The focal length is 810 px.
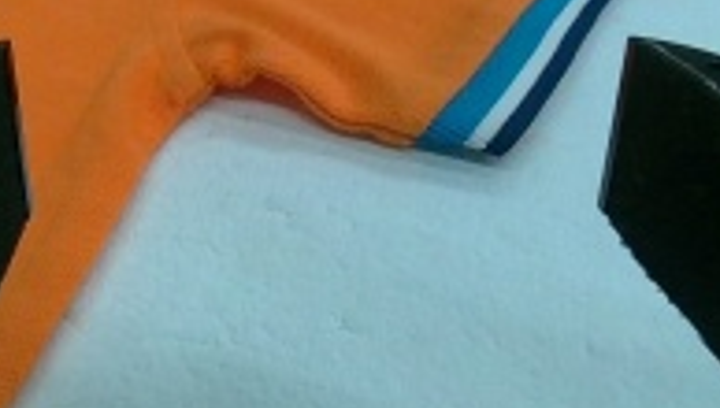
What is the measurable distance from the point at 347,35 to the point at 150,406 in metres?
0.10

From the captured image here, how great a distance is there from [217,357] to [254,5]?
0.328 ft

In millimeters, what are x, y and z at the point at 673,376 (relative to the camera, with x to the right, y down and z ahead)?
(54, 30, 153)

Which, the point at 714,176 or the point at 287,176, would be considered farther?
the point at 287,176

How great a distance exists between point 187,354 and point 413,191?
0.200 feet

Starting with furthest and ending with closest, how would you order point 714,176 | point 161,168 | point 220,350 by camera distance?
point 161,168, point 220,350, point 714,176

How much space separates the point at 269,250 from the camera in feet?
0.53

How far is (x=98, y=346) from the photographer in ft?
0.47

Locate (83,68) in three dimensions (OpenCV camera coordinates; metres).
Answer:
(-0.067, -0.033, 0.188)

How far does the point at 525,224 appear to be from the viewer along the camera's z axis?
17.3 centimetres

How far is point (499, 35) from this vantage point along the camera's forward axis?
0.20 m

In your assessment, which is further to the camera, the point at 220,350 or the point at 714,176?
the point at 220,350

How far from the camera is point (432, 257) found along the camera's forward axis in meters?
0.16

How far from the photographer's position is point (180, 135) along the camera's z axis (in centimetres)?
17.9

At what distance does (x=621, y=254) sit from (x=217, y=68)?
0.321 ft

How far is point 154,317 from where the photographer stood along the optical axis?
0.483ft

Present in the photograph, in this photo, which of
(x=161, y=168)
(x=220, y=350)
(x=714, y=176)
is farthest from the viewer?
(x=161, y=168)

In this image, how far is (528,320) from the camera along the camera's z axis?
6.18 inches

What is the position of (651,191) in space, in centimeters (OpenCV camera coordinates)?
(3.5, -0.2, 10.5)

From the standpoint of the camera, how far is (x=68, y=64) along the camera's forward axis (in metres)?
0.19

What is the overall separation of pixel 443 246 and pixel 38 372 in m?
0.08

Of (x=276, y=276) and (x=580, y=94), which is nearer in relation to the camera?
(x=276, y=276)
